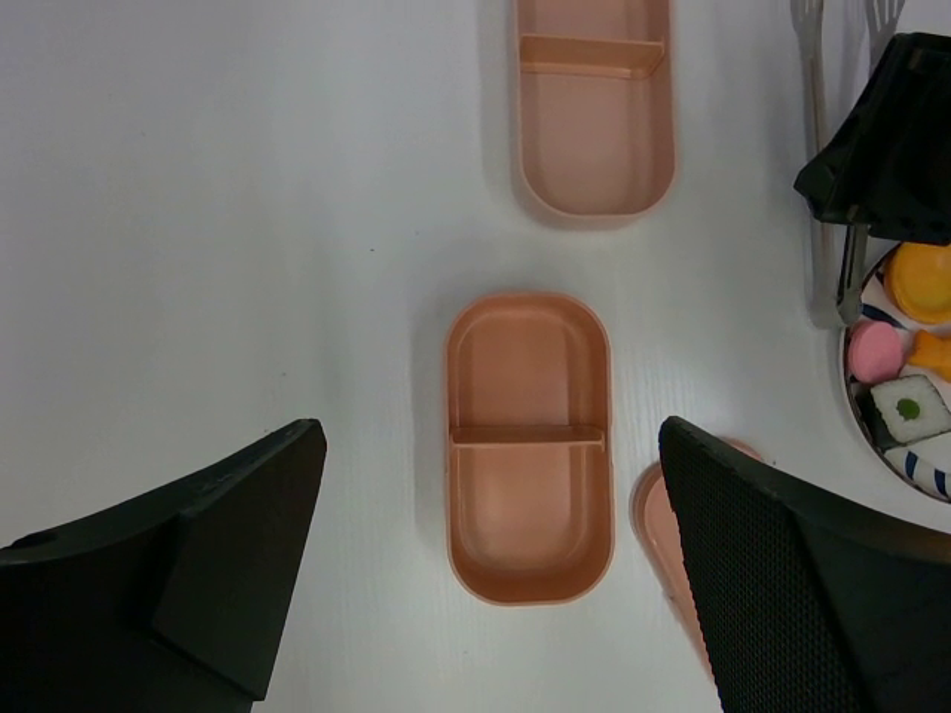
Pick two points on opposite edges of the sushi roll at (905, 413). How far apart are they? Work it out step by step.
Physical size: about 4.1 cm
Opposite edges: (895, 380), (914, 441)
Size in pixels = sqrt((914 - 895)^2 + (441 - 380)^2) = 64 px
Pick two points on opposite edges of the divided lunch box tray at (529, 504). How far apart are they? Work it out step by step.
Physical size: about 10.3 cm
Opposite edges: (448, 449), (610, 447)
Size in pixels = sqrt((610 - 448)^2 + (449 - 447)^2) = 162 px
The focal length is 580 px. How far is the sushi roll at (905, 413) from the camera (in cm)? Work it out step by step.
Distance from the camera = focal length * physical size / size in pixels = 580 * 4.1 / 64 = 37.2 cm
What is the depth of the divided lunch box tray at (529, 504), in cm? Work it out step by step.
Distance from the camera = focal length * physical size / size in pixels = 580 * 10.3 / 162 = 36.9 cm
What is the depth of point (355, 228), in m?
0.390
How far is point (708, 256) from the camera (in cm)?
40.6
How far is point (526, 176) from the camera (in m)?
0.395
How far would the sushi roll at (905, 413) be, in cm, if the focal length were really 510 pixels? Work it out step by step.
Distance from the camera = focal length * physical size / size in pixels = 510 * 4.1 / 64 = 32.7 cm
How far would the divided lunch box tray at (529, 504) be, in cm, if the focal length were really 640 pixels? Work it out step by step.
Distance from the camera = focal length * physical size / size in pixels = 640 * 10.3 / 162 = 40.7 cm
